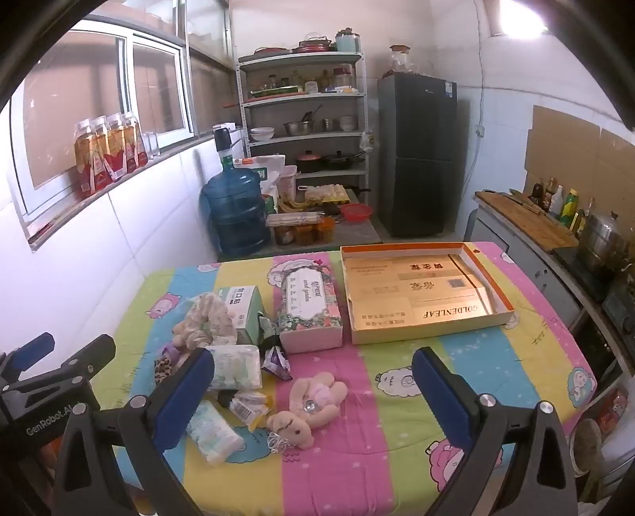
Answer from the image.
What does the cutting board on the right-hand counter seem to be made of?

Wood

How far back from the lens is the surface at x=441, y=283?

16.8 inches

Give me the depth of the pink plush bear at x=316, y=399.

10.2 inches

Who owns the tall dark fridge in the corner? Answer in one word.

Unknown

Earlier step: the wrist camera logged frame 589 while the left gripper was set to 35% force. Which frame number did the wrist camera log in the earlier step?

Frame 589

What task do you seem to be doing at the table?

Tidying up the tabletop items

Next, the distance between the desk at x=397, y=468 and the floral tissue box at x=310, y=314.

9.3 inches

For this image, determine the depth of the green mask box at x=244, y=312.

13.1 inches

